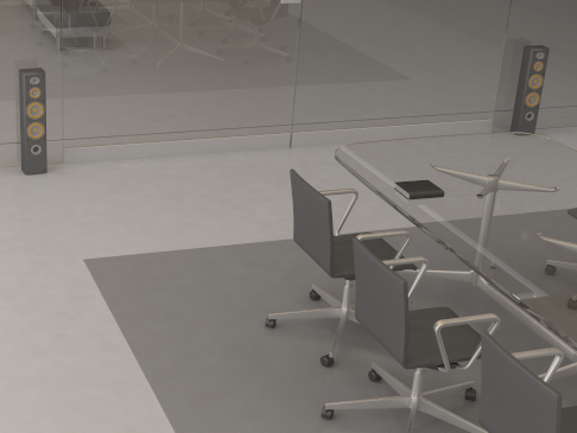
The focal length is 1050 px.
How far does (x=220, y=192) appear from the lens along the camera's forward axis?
272 inches

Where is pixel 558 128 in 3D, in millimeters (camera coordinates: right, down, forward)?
(2149, -704, 8760)

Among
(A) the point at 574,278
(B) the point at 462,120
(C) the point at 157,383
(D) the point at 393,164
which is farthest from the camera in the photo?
(B) the point at 462,120

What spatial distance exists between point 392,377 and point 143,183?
2.84 m

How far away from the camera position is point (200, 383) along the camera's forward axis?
15.4ft

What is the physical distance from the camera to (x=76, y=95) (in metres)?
7.06

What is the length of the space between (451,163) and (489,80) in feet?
9.76

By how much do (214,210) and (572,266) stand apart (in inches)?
107

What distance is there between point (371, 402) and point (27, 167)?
3.39 meters

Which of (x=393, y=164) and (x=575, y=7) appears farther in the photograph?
(x=575, y=7)

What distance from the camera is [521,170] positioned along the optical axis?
18.1 feet

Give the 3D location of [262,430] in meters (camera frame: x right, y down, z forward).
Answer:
(-0.11, 0.90, 4.42)

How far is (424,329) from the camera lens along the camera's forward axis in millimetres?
4468

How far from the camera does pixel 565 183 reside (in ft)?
17.7

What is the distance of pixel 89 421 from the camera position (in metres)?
4.36

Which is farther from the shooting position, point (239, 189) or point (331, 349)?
point (239, 189)

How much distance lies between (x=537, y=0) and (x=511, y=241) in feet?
13.4

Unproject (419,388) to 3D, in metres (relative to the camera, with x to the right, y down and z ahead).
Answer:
(0.54, 0.72, 4.49)

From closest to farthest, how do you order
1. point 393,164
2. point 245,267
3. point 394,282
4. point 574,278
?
point 394,282 → point 574,278 → point 393,164 → point 245,267

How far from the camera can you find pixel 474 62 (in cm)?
821

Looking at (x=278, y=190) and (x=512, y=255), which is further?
(x=278, y=190)

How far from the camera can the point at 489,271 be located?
4343mm

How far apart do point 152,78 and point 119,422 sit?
11.2 feet
